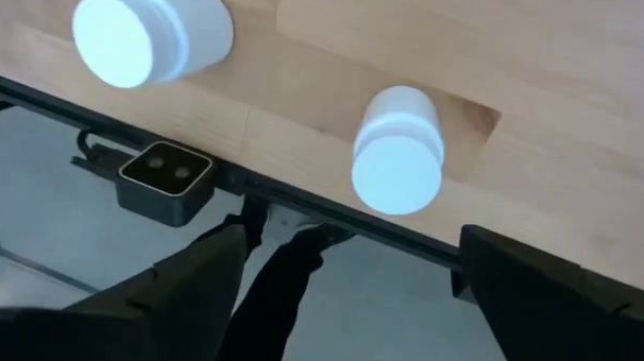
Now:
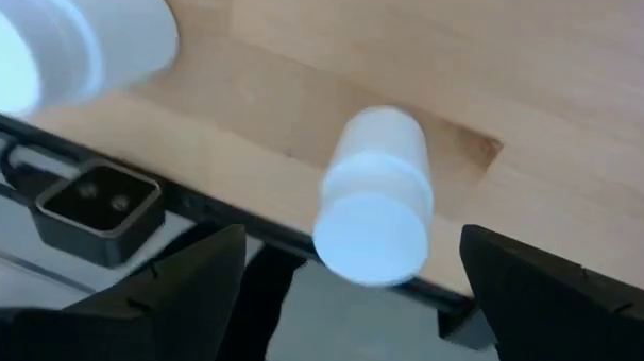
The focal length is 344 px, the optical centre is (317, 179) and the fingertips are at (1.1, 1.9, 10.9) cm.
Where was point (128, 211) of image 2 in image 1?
[190, 180]
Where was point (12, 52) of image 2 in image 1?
[132, 40]
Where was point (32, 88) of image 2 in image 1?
[146, 69]
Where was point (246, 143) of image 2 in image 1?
[285, 122]
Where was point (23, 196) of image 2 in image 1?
[103, 170]
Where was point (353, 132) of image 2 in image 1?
[377, 104]
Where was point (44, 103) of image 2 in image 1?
[149, 79]
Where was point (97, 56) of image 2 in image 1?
[185, 48]
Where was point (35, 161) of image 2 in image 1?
[107, 144]
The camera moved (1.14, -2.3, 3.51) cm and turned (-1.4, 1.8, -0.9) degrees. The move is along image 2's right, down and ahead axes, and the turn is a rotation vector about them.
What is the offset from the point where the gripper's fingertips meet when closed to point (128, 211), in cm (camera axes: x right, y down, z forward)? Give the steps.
In image 1: (190, 180)
Lens distortion: small
Corrected for the turn = (190, 180) rotated by (1.4, -1.8, 0.9) degrees = (178, 169)
Disparity in x = 178 - 128 = 50 px
Pixels from centre = 178 - 317 = -139 px
Depth = (focal length * move right - pixels from centre * move ahead) / disparity = (344 * 1.14 - (-139) * 3.51) / 50 = (392.16 - (-487.89)) / 50 = 880.05 / 50 = 17.6 cm
Right of the camera = (x - centre x) * depth / focal length = (128 - 317) * 17.6 / 344 = -9.7 cm
Down from the camera = (y - centre y) * depth / focal length = (211 - 179) * 17.6 / 344 = 1.6 cm
Offset = (right, down, depth) - fingertips = (-9.7, 1.6, 17.6) - (1.1, 1.9, 10.9) = (-10.8, -0.3, 6.7) cm
Between the fingers? no
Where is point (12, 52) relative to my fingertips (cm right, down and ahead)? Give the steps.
In image 1: (132, 40)
Lens distortion: small
Corrected for the turn = (132, 40) rotated by (1.4, -1.8, 0.9) degrees = (118, 24)
Disparity in x = 118 - 12 = 106 px
Pixels from centre = 118 - 317 = -199 px
Depth = (focal length * move right - pixels from centre * move ahead) / disparity = (344 * 1.14 - (-199) * 3.51) / 106 = (392.16 - (-698.49)) / 106 = 1090.65 / 106 = 10.3 cm
Right of the camera: about -9.3 cm
Down from the camera: about -3.8 cm
Offset = (right, down, depth) - fingertips = (-9.3, -3.8, 10.3) - (1.1, 1.9, 10.9) = (-10.4, -5.7, -0.6) cm
Between the fingers? no
